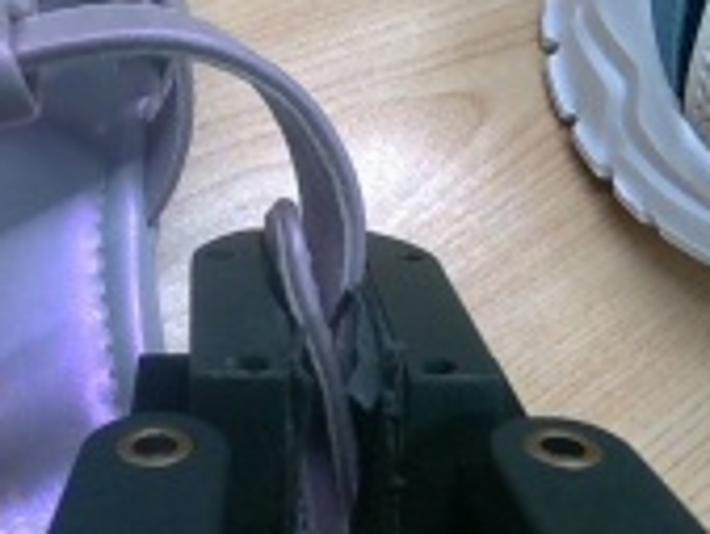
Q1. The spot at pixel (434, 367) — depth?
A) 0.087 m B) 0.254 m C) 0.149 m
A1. A)

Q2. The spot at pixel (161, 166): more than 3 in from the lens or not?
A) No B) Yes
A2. B)

